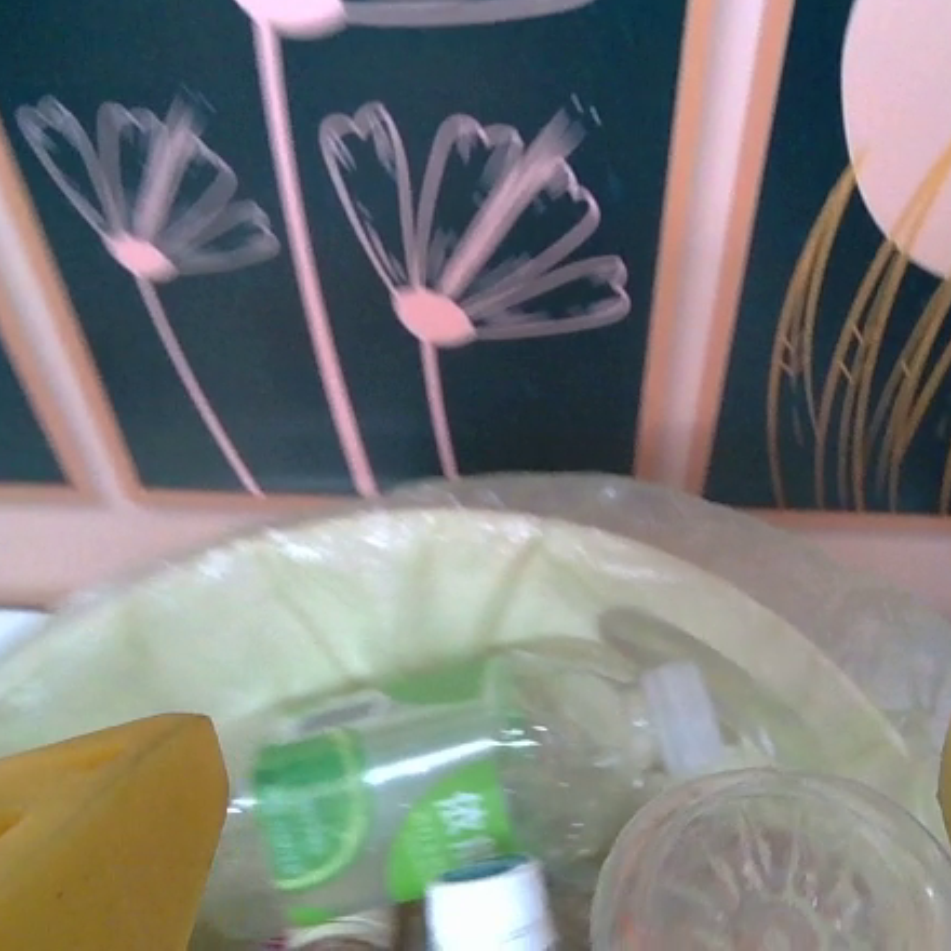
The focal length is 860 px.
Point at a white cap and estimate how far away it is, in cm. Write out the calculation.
Position in the image: (485, 906)
Opposite edges: (426, 903), (547, 903)
Size in the image = 547 - 426 = 121 px
True size ≈ 3.1 cm
Distance = focal length × true size / size in the image = 860 × 3.1 / 121 = 22.0 cm
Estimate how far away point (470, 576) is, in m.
0.284
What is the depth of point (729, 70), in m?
0.366
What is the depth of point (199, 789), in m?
0.088
